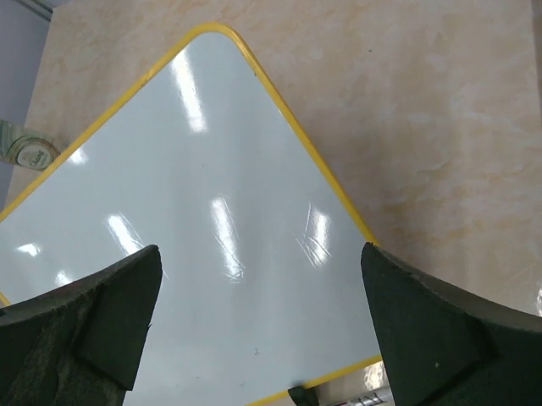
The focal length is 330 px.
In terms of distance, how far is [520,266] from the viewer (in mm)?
251

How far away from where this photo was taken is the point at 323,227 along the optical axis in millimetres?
237

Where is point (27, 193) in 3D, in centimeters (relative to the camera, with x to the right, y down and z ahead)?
(-21.1, -1.1, 28.5)

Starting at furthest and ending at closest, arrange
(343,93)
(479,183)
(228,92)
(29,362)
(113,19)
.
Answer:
(113,19) > (343,93) > (479,183) > (228,92) > (29,362)

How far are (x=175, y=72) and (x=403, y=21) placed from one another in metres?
0.248

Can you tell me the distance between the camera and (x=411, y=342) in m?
0.099

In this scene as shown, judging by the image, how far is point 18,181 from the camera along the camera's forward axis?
684mm

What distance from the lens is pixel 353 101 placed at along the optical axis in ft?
1.133

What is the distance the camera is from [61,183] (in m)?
0.272

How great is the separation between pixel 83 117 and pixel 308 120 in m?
0.457

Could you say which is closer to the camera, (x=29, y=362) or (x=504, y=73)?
(x=29, y=362)

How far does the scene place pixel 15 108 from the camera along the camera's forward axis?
29.36 inches

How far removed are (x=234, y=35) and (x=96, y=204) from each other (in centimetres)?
17.1

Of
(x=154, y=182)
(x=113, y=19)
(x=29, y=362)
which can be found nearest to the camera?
(x=29, y=362)

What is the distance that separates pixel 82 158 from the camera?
261mm

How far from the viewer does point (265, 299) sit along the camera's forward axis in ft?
0.877

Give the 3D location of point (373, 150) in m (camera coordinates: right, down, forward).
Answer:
(0.100, -0.054, 0.325)

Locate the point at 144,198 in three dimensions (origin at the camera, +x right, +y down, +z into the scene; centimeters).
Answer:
(-9.9, -0.6, 25.9)

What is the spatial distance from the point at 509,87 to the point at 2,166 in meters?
0.907

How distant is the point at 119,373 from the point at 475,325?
105 millimetres

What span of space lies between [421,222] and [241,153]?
0.172 meters

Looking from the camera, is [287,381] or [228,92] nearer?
[228,92]

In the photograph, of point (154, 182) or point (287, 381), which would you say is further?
point (287, 381)
